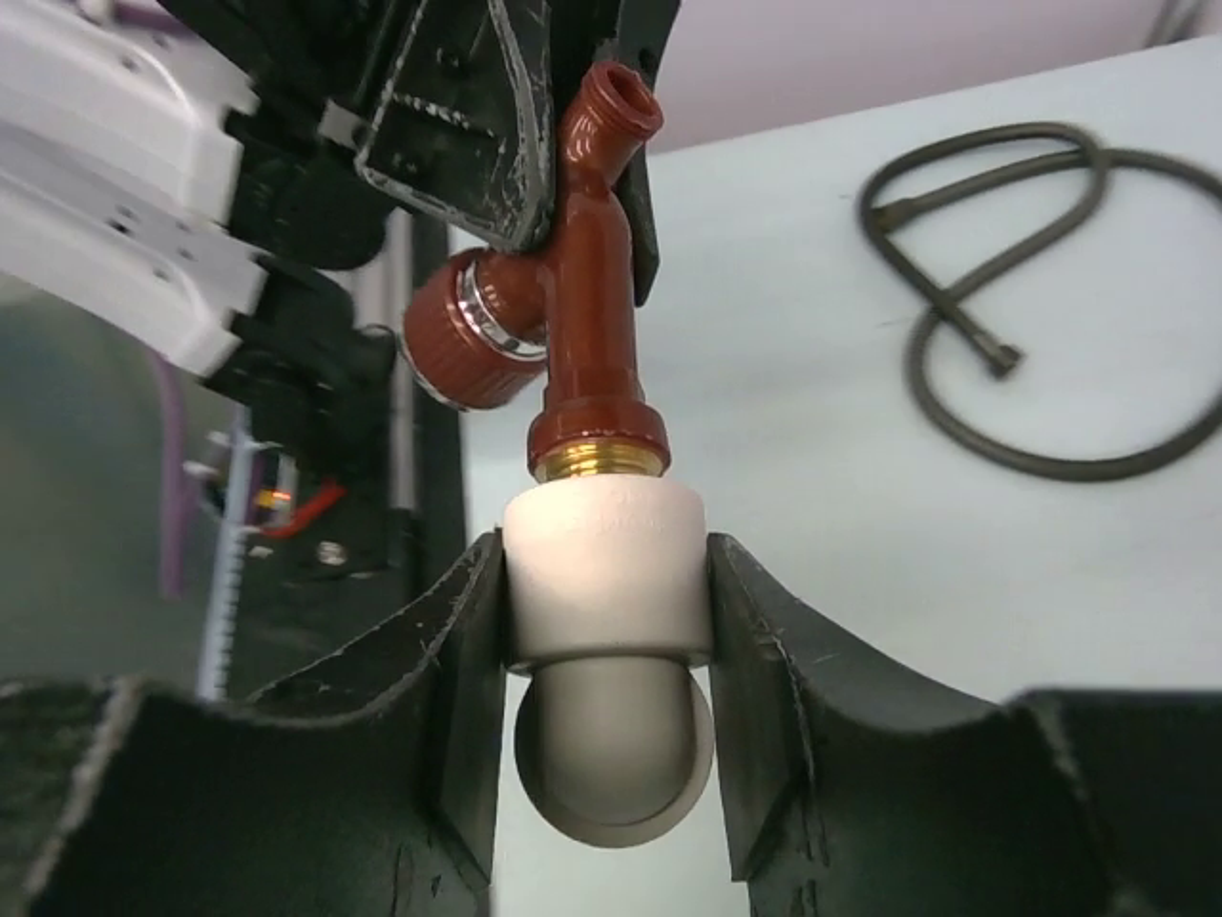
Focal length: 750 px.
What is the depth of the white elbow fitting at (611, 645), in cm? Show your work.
Physical span ≈ 5.9 cm
Edges: (602, 476), (622, 847)
Span in pixels = √((622 - 602)² + (847 - 476)²) = 372 px
Distance from the camera = focal length × physical span / span in pixels = 750 × 5.9 / 372 = 11.9 cm
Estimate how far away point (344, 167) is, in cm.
29.5
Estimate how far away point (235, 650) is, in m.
0.46
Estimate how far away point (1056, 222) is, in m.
0.55
